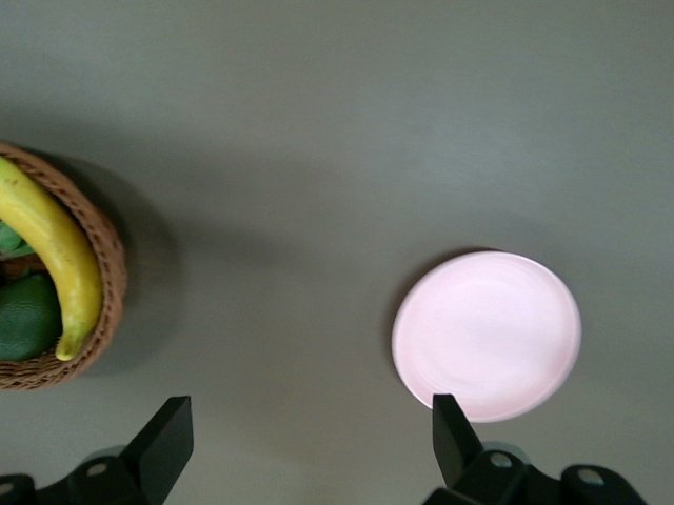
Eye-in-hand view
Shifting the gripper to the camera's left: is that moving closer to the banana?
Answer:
yes
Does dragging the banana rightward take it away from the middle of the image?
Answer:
no
